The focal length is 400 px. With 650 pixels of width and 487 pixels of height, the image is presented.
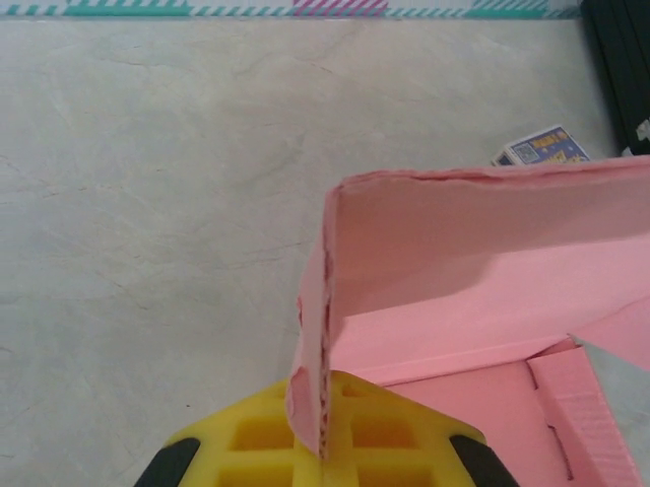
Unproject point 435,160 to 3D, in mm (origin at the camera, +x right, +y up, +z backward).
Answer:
(82, 60, -282)

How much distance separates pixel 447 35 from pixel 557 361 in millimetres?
276

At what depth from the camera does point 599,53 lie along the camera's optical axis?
352 mm

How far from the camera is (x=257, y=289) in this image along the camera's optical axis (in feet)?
0.731

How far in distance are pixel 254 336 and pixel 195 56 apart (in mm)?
208

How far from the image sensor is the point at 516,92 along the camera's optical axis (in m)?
0.327

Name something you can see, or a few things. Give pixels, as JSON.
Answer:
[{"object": "long back wall", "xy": [477, 264]}]

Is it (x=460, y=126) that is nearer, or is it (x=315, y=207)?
(x=315, y=207)

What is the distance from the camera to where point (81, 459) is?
177 mm

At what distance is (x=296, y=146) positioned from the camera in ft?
0.879

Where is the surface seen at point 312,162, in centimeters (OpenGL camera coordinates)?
(-0.5, 5.4, -26.5)

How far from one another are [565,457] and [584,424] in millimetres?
22

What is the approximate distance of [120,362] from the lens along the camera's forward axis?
19.6 cm

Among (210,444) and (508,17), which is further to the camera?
(508,17)

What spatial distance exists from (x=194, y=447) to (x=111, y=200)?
0.206 meters

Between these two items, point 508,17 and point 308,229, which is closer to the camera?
point 308,229

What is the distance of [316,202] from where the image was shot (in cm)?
25.2

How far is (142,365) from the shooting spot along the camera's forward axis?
19.7 centimetres
